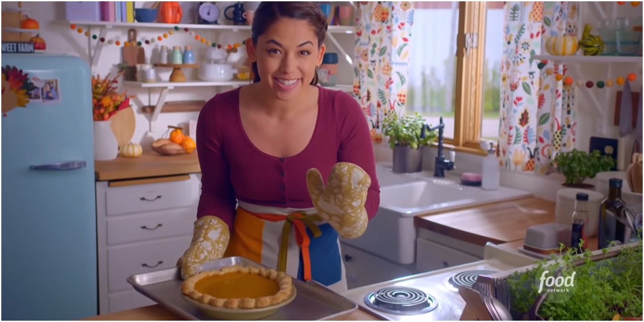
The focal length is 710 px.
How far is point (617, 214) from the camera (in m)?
2.00
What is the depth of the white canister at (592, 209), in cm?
229.3
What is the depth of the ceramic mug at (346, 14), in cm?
377.9
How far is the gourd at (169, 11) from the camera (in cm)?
355.7
